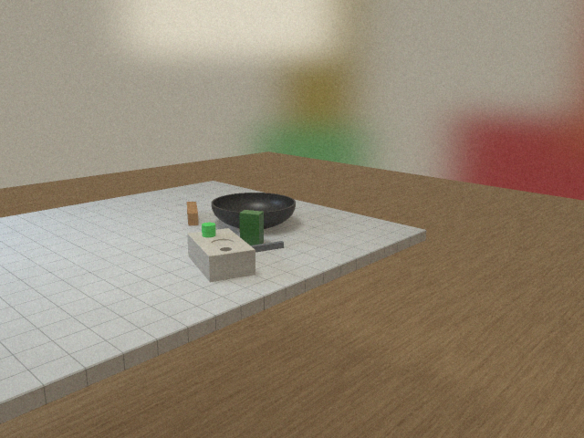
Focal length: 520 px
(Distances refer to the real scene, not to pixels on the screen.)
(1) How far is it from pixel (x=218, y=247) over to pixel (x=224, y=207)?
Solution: 15.5 inches
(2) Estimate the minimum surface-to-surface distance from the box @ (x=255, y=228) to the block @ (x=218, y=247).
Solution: 1.9 inches
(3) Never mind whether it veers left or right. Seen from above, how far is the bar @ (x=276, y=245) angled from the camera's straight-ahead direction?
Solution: 62°
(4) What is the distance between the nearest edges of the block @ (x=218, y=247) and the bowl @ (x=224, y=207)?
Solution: 3.9 inches
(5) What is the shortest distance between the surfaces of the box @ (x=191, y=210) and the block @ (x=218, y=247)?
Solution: 8.8 inches
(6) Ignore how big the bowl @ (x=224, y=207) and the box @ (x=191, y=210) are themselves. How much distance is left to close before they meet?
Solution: 1.6 inches
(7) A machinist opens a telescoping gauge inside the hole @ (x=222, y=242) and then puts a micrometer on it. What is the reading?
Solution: 1.9 inches
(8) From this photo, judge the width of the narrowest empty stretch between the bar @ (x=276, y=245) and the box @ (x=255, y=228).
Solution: 0.9 inches
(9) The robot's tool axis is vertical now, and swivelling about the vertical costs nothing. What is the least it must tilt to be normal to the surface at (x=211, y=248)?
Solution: 3°
